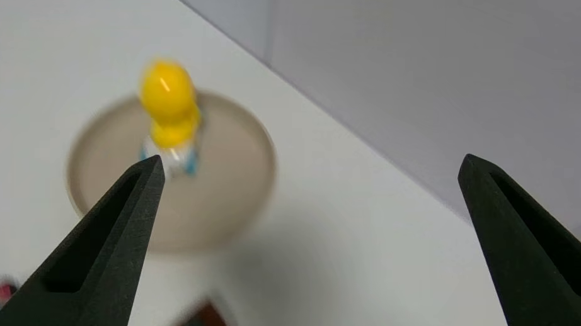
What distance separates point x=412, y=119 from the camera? The depth is 18.8 inches.
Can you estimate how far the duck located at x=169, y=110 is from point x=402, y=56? It's about 9.9 inches.
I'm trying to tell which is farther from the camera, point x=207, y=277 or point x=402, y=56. Point x=402, y=56 is further.
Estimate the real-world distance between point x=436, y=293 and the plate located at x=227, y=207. It comes to 9.2 inches.
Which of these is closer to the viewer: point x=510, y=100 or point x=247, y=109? Point x=510, y=100 is nearer the lens.
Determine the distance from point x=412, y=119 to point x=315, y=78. Roughly 5.7 inches.
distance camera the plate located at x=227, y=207 It's roughly 17.1 inches from the lens.
